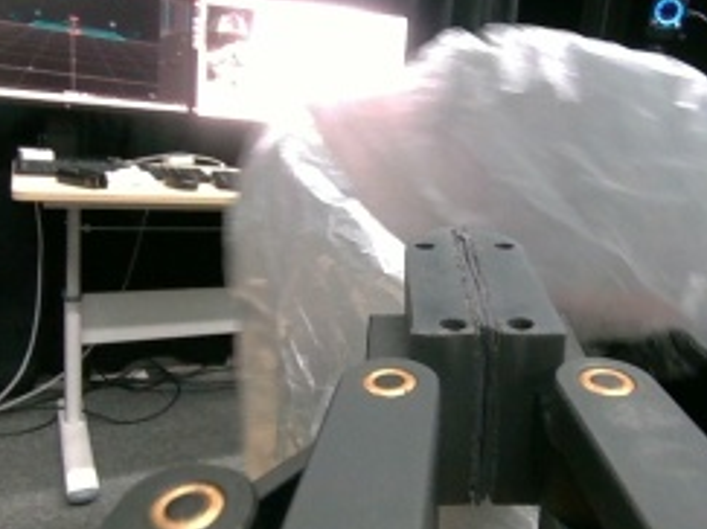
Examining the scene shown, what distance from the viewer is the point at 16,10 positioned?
1.511 meters

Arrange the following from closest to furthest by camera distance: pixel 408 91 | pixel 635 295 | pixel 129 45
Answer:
1. pixel 635 295
2. pixel 408 91
3. pixel 129 45

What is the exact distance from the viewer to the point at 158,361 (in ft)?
7.105

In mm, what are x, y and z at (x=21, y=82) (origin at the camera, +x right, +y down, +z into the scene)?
(-793, -439, 1558)

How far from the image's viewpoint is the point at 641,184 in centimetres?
15.3

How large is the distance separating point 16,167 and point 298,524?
5.418 feet

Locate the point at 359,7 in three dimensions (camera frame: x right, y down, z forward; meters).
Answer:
(0.023, -0.873, 2.117)

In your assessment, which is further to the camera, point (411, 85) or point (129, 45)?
point (129, 45)

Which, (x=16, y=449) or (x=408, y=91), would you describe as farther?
(x=16, y=449)

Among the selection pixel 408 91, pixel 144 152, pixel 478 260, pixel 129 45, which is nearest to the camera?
pixel 478 260

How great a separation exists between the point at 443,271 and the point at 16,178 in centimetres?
147.6

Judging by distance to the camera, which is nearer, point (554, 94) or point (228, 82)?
point (554, 94)

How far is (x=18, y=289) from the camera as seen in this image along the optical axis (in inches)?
72.85

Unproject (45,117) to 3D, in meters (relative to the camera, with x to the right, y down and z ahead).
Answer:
(-0.821, -0.395, 1.735)

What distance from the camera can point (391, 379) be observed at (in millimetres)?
74

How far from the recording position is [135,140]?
6.205 ft

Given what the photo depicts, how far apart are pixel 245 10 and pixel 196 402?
3.837 ft

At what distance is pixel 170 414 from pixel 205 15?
1143 mm

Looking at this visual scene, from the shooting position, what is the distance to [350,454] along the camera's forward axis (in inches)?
2.40

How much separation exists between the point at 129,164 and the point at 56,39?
0.350 m

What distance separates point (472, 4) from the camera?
2331mm

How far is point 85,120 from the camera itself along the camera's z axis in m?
1.799

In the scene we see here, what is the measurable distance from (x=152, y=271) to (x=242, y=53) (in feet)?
2.351
